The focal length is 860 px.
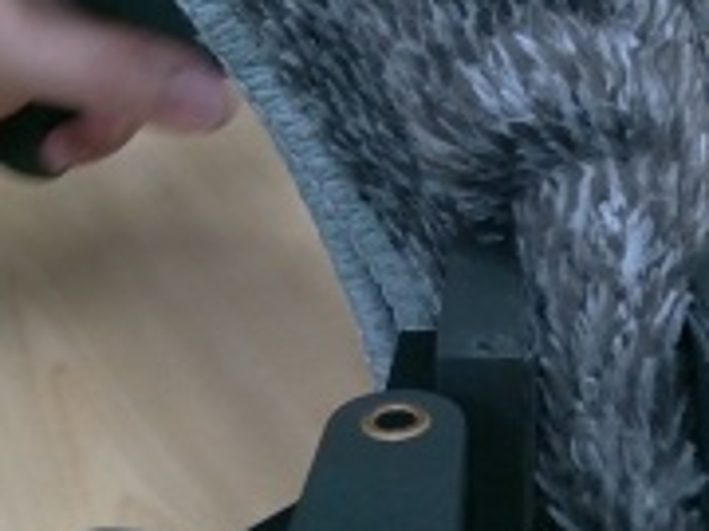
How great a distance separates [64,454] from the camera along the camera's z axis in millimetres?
278

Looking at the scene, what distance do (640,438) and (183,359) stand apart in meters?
0.227

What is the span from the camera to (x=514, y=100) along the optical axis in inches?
3.43

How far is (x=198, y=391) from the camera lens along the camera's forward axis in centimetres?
28.0

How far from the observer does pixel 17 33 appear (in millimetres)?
241

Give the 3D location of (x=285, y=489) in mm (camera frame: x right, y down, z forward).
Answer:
(-18, 63, 252)

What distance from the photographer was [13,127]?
27.3 centimetres

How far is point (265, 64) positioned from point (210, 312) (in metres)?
0.198

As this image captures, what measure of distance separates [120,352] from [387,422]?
23.8cm

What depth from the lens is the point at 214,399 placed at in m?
0.277

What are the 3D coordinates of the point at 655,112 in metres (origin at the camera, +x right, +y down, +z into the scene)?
(0.031, -0.016, 0.085)

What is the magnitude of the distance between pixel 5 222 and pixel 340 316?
143mm

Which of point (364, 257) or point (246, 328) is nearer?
point (364, 257)

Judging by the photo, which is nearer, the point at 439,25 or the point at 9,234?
the point at 439,25

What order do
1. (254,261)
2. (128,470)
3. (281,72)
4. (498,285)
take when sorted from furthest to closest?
(254,261), (128,470), (281,72), (498,285)

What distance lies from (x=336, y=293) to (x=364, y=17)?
0.199m

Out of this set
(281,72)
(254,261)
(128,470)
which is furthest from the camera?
(254,261)

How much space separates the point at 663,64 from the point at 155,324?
23.8 cm

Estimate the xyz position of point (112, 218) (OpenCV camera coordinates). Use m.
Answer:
(-0.087, -0.018, 0.337)

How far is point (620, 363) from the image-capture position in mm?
79

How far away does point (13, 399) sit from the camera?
29.5 cm

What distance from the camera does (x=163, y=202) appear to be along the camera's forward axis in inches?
13.23

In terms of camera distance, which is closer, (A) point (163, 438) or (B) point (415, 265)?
(B) point (415, 265)
